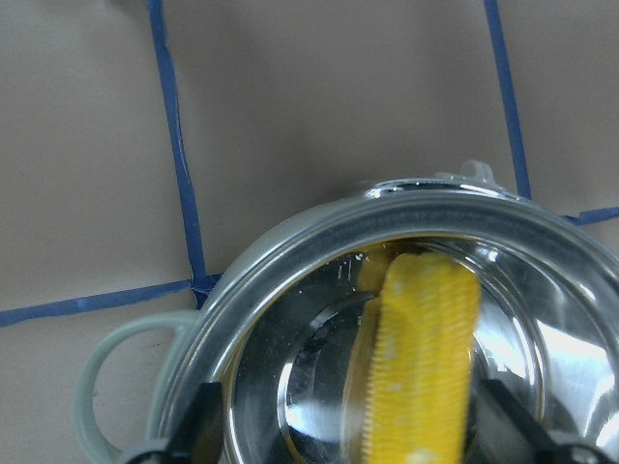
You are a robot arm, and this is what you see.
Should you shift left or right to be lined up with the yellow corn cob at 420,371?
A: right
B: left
A
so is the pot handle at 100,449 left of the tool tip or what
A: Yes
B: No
A
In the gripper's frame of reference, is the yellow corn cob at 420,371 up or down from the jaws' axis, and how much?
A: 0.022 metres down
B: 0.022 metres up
A
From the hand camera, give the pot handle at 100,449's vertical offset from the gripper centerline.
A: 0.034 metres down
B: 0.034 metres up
A
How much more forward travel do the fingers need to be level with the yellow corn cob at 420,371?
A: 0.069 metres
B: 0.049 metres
A
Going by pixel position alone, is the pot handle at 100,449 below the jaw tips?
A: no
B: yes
B
